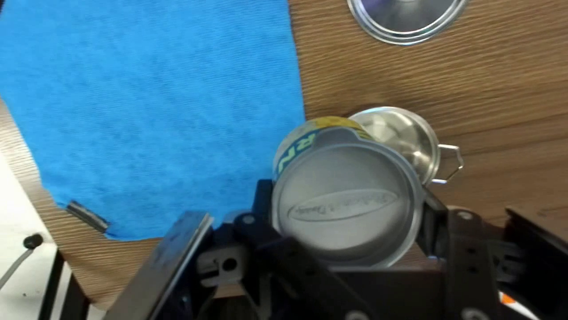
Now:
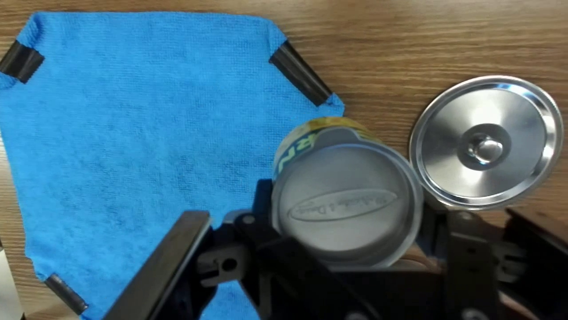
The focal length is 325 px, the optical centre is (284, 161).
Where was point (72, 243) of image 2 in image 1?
[80, 167]
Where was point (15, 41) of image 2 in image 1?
out of view
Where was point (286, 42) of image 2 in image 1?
out of view
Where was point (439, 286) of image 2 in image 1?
on the gripper
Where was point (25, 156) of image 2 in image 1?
[17, 92]
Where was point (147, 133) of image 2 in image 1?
[118, 41]
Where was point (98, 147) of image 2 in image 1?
[79, 67]
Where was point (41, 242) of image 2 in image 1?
[53, 173]
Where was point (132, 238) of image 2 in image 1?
[130, 148]
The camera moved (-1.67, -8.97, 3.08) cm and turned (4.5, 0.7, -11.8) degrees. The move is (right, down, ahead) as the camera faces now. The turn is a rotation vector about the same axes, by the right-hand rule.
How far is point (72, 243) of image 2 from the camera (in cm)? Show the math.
Same point in image 1: (80, 167)
Lens distortion: small
With the camera's turn undone = (80, 167) rotated by (-4.5, -0.7, 11.8) degrees = (75, 150)
Disparity in y = 150 - 243 = -93 px
Pixels from centre = 150 - 161 = -11 px
Depth = (focal length · move down - pixels from centre · move ahead) / disparity = (325 · (-8.97) - (-11) · 3.08) / (-93) = (-2915.25 - (-33.88)) / (-93) = -2881.37 / (-93) = 31.0 cm
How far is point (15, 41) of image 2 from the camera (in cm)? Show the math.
Same point in image 1: out of view, so can't triangulate
Depth by eye ≈ 25.7 cm
